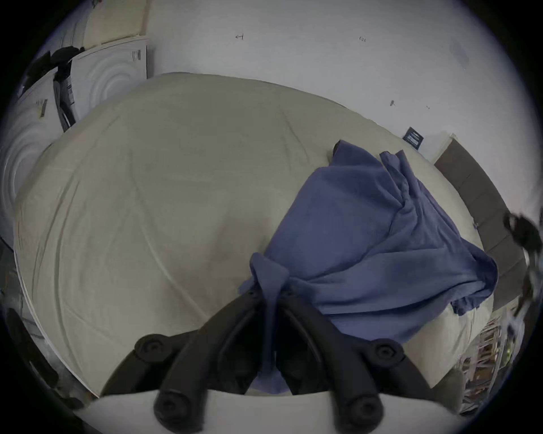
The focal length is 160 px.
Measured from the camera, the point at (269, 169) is 19.7 cm away.
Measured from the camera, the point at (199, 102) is 29.6 cm away.
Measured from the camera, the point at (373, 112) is 73.1 cm away.
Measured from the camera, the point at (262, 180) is 18.4 cm away.
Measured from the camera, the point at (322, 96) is 73.1 cm away.
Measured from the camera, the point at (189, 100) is 29.6 cm away.
